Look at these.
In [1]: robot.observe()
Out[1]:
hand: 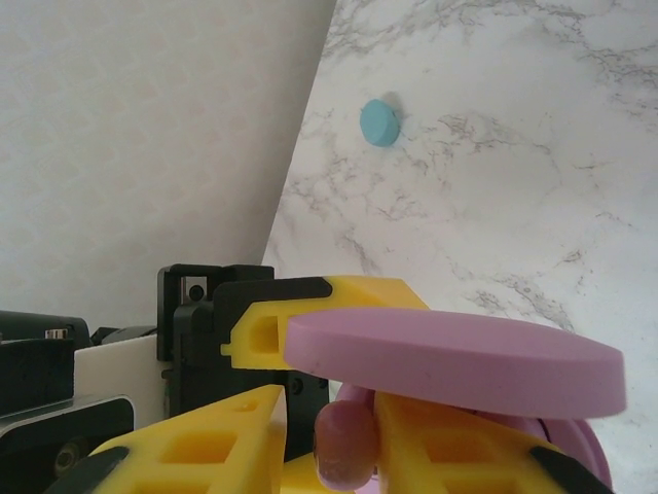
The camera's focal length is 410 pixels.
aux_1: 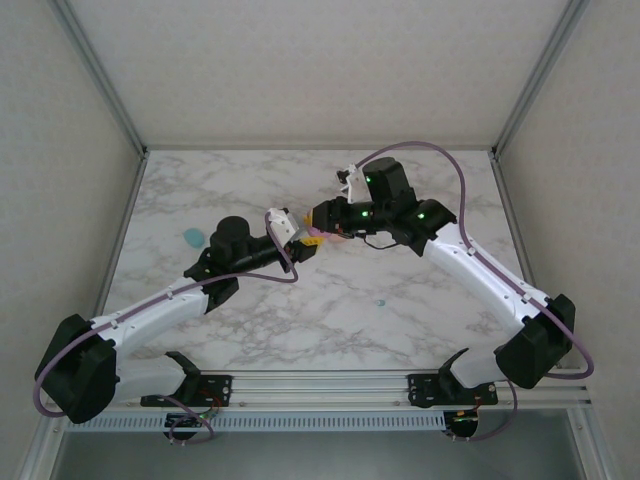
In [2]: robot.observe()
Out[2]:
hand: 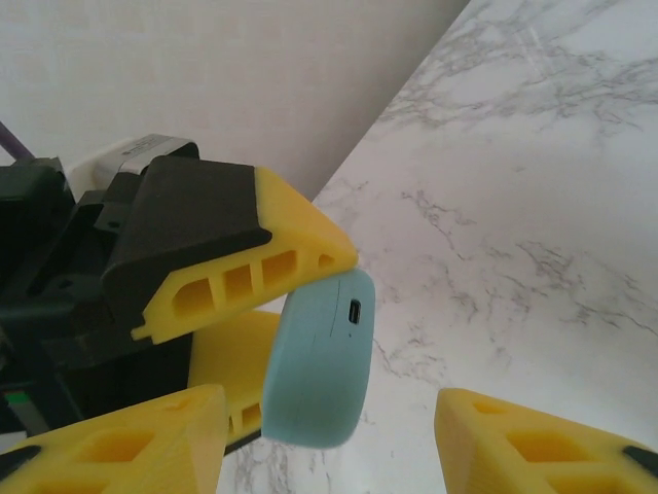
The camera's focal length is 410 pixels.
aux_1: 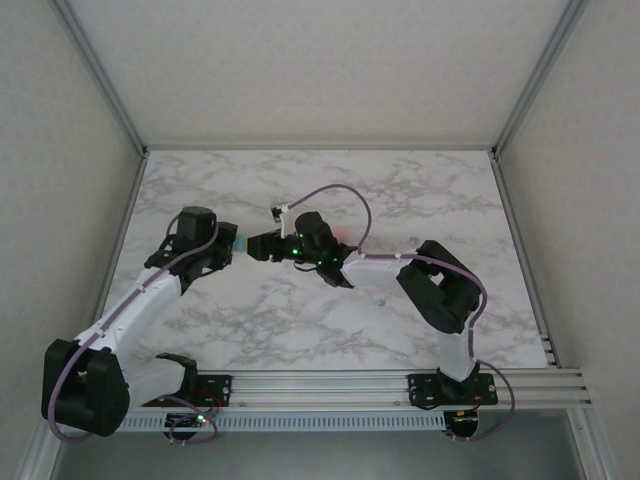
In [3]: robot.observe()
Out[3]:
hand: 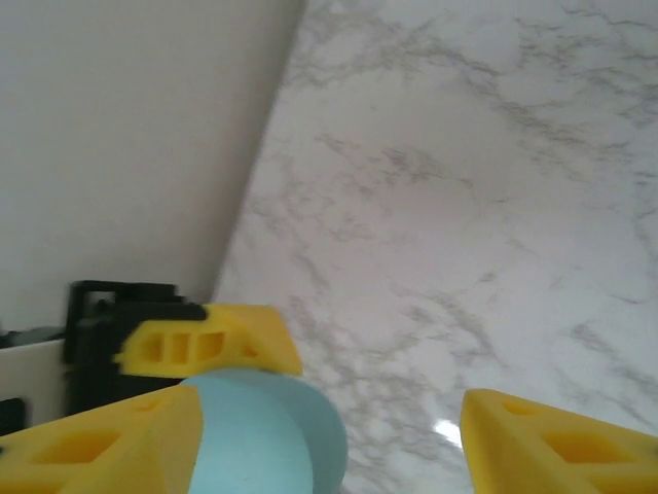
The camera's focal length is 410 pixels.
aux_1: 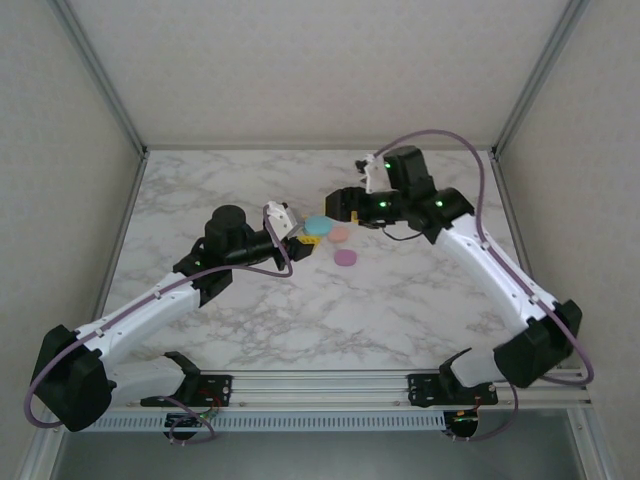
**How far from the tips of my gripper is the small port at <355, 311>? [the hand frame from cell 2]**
The small port at <355, 311> sits 29 mm from the gripper's fingertips.

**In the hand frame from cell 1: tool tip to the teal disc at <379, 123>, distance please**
The gap from the gripper tips to the teal disc at <379, 123> is around 428 mm.

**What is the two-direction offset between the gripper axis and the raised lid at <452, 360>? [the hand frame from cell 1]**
Before approaching the raised lid at <452, 360>, the arm must first move 17 mm right and 35 mm up.

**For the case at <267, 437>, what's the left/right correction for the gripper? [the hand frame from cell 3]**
Taken left-right from the claw, the case at <267, 437> is located 17 mm left.

